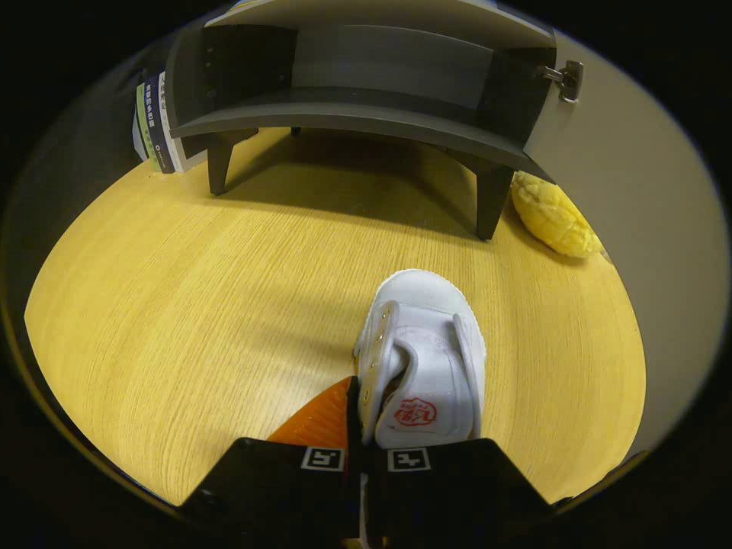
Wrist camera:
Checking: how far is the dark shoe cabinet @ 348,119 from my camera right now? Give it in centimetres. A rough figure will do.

14

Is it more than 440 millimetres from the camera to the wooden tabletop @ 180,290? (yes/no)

no

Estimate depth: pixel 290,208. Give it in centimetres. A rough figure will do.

24

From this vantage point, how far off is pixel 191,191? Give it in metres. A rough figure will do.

0.27

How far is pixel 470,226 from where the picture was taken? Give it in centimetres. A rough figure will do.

24

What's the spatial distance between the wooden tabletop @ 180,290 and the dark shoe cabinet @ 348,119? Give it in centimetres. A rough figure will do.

21

